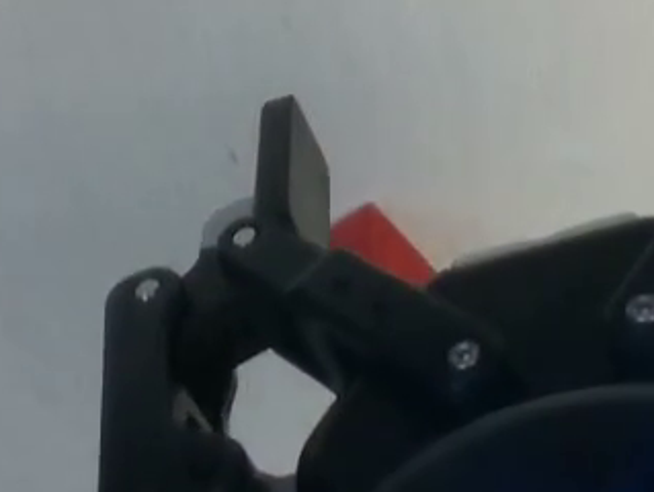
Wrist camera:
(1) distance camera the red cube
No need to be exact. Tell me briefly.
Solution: 20 inches.
